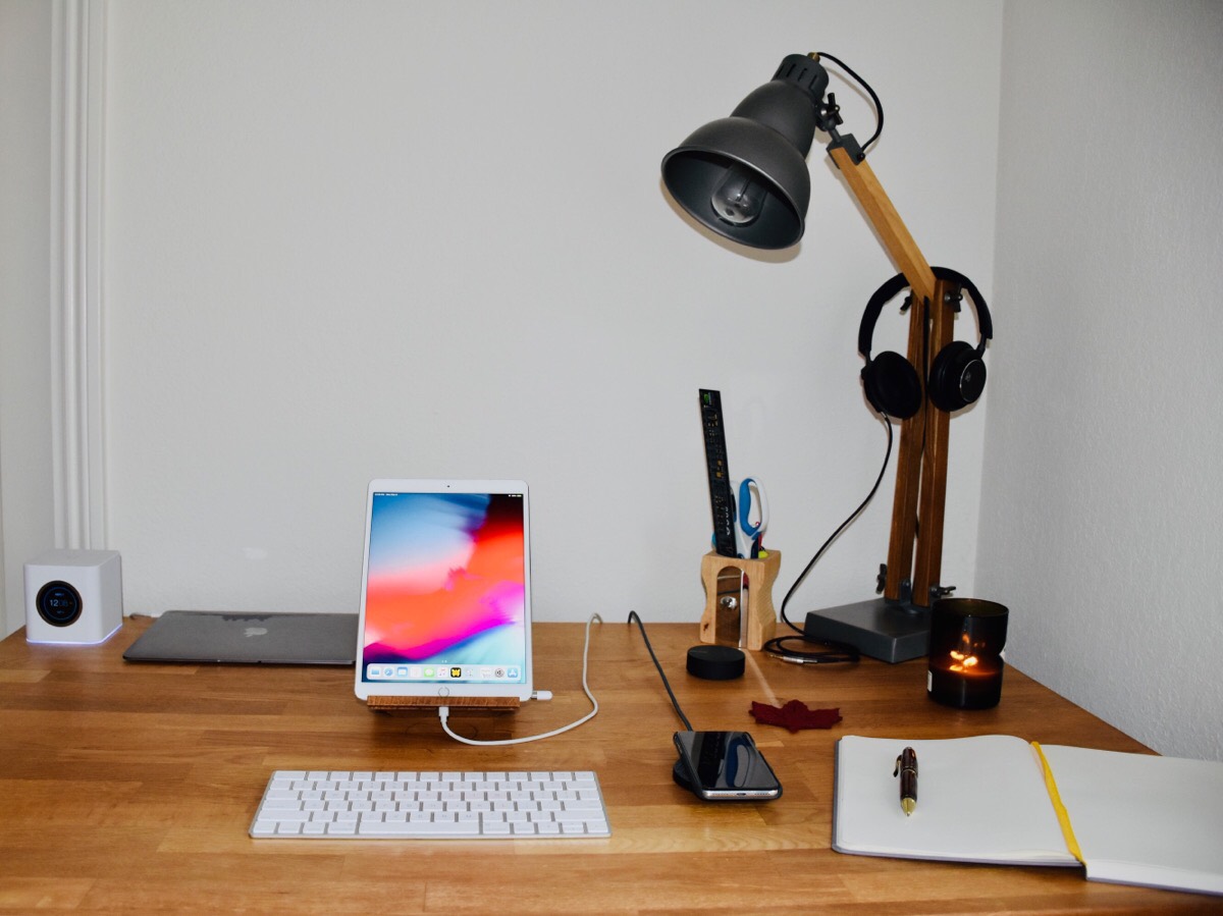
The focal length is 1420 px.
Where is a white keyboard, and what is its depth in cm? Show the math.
Location: (429, 805)
Edge pixels: (261, 805), (603, 805)
Apparent size = 603 - 261 = 342 px
Actual size ≈ 25.5 cm
Distance from the camera = focal length * actual size / apparent size = 1420 * 25.5 / 342 = 105.9 cm
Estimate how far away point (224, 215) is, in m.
1.434
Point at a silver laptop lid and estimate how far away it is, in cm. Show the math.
Location: (249, 637)
Edge pixels: (136, 640), (356, 640)
Apparent size = 356 - 136 = 220 px
Actual size ≈ 21.3 cm
Distance from the camera = focal length * actual size / apparent size = 1420 * 21.3 / 220 = 137.5 cm
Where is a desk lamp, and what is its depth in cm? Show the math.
Location: (769, 215)
Edge pixels: (764, 84), (925, 646)
Apparent size = sqrt((925 - 764)^2 + (646 - 84)^2) = 585 px
Actual size ≈ 55.5 cm
Distance from the camera = focal length * actual size / apparent size = 1420 * 55.5 / 585 = 134.7 cm
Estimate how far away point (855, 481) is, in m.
1.537
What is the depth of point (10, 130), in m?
1.421
